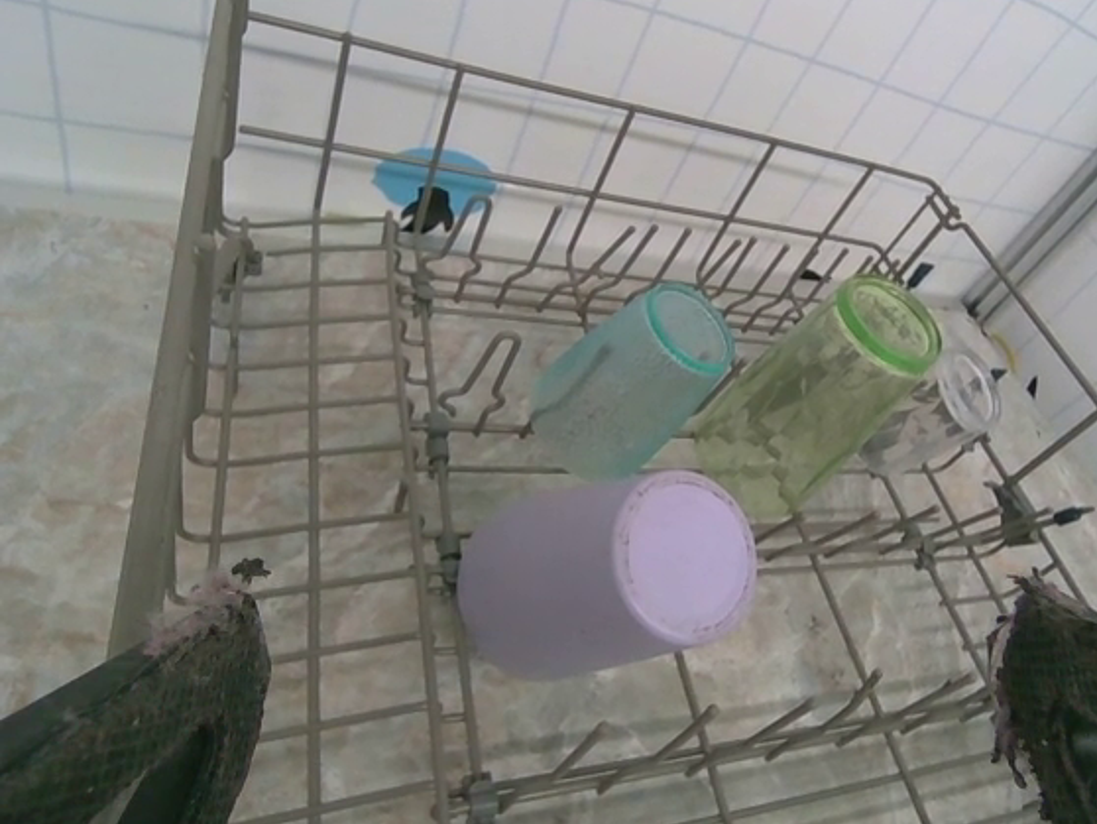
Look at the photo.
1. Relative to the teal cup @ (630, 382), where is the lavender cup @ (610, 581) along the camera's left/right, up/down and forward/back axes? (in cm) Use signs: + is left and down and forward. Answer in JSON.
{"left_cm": 0.7, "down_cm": 6.4, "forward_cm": -12.0}
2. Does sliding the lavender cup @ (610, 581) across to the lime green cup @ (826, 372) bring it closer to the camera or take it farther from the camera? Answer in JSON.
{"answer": "farther"}
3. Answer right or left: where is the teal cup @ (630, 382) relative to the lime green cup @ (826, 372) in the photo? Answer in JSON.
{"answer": "left"}
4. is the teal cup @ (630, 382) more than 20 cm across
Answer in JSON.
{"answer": false}
